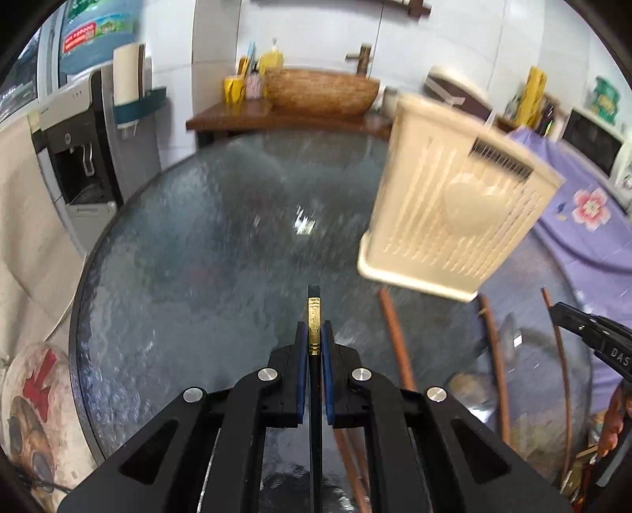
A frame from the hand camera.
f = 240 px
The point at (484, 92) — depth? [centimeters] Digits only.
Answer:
63.1
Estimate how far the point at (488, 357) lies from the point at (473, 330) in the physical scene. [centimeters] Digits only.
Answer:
3.3
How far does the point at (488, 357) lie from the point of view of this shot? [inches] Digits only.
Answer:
6.9
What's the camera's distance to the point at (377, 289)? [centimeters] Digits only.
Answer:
21.7
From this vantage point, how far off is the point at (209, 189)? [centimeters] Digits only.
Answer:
30.0
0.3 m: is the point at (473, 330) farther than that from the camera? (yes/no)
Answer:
no
